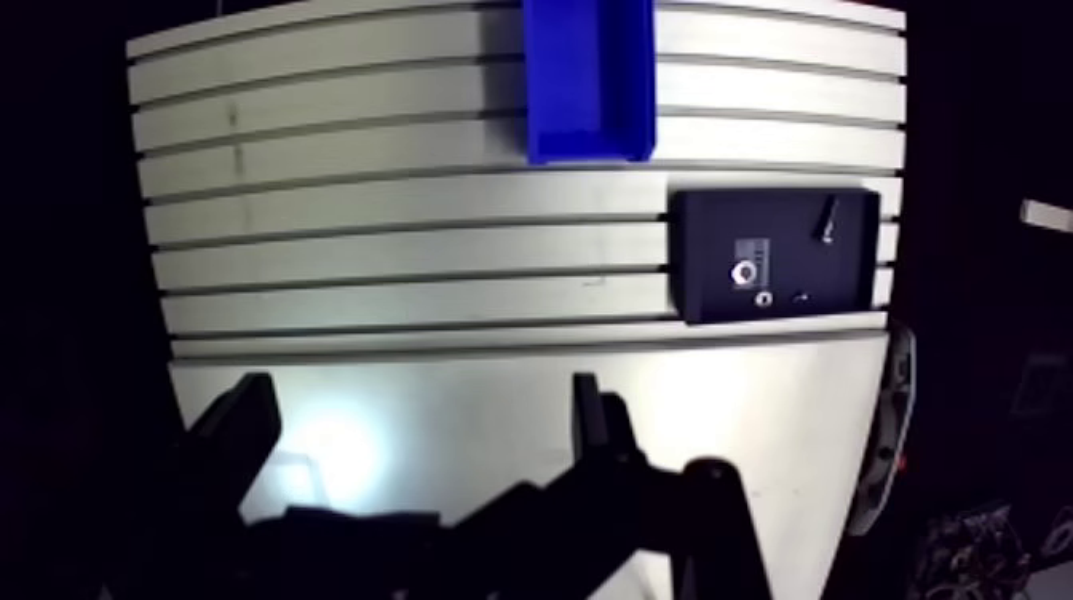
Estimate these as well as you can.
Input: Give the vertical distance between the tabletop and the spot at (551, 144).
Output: around 2.2 centimeters
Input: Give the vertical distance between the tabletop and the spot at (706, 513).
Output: around 46.8 centimeters
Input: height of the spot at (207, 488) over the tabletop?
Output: around 46.4 centimeters
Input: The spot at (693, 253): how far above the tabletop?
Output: around 2.6 centimeters
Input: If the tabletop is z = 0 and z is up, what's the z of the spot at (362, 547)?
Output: around 47.7 centimeters
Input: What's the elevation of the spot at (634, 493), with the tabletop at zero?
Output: around 45.6 centimeters
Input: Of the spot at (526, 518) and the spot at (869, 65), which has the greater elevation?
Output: the spot at (526, 518)
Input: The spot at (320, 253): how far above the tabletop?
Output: around 0.0 centimeters
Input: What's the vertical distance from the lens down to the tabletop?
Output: around 55.6 centimeters
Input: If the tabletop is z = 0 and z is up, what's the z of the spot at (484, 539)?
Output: around 47.8 centimeters
